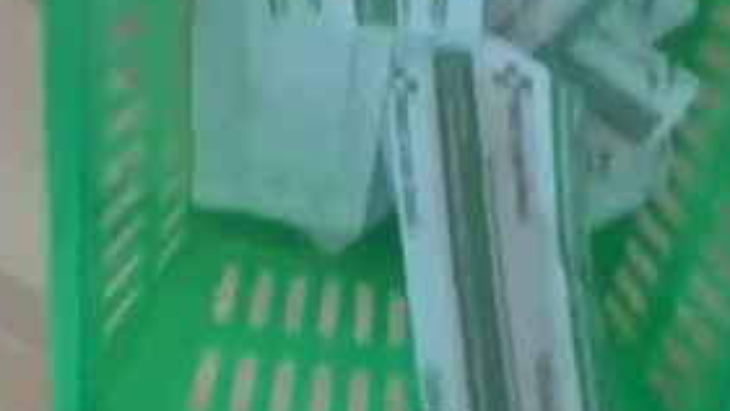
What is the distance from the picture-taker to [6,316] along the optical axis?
206 millimetres

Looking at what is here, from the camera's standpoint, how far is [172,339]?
0.154 metres

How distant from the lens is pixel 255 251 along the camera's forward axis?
16.8 centimetres

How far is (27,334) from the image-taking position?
0.683 ft
